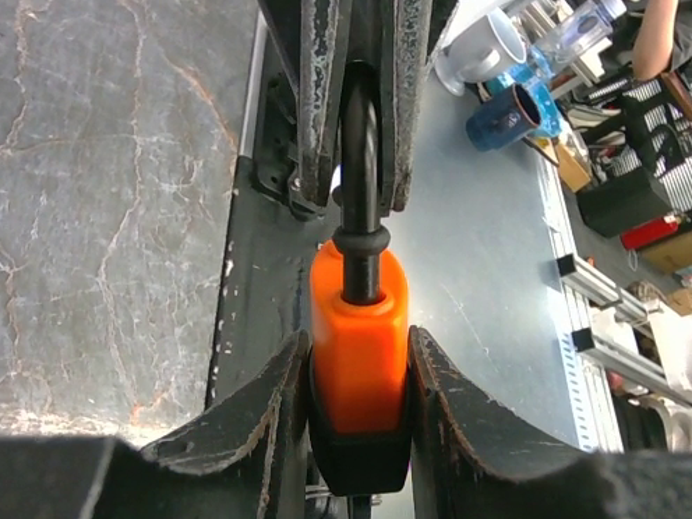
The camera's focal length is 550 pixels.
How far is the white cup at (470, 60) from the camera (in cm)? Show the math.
Physical size ≈ 11.2 cm
Edge pixels: (440, 80), (516, 31)
Size in the image = √((516 - 440)² + (80 - 31)²) = 90 px
Distance from the camera = focal length · physical size / size in the image = 550 · 11.2 / 90 = 68.4 cm
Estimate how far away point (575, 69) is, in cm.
130.4
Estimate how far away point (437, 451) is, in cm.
7.2
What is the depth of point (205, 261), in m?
0.359
